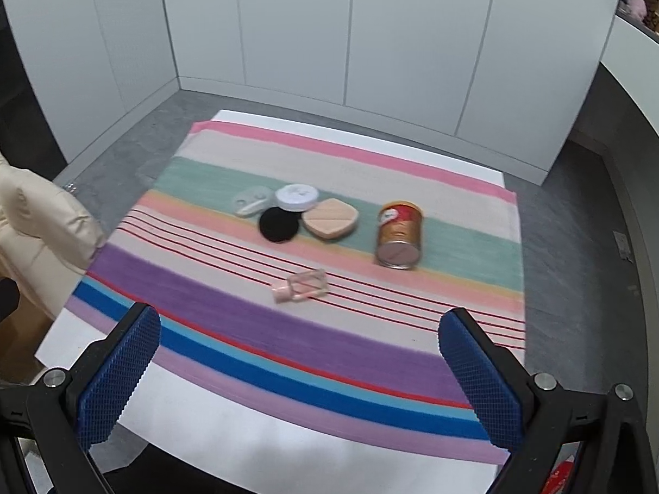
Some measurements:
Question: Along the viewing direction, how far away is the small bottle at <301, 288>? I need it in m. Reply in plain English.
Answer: The small bottle at <301, 288> appears at a camera distance of 0.37 metres.

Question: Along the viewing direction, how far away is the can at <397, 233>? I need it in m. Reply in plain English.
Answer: The can at <397, 233> appears at a camera distance of 0.36 metres.

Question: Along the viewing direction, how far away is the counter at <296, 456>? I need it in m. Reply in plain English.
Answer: The counter at <296, 456> appears at a camera distance of 0.25 metres.

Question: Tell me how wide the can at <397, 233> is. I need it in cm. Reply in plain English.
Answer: Width-wise, the can at <397, 233> comes in at 5 centimetres.

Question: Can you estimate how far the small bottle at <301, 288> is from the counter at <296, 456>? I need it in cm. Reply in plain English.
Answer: Measured in 3D, the distance from the counter at <296, 456> to the small bottle at <301, 288> is 18 centimetres.

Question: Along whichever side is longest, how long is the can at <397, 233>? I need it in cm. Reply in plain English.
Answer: Judging from the image, the can at <397, 233> is about 8 centimetres long.

